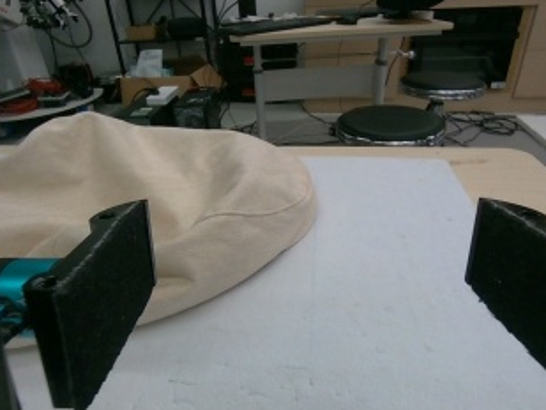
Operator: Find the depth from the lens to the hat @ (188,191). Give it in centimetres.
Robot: 28 centimetres
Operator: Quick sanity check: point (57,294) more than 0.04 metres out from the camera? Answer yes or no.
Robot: Yes
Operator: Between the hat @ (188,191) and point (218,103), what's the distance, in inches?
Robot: 70 inches
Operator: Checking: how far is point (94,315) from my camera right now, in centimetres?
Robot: 7 centimetres
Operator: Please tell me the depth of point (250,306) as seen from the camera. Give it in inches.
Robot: 9 inches
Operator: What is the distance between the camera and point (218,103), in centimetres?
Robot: 196 centimetres
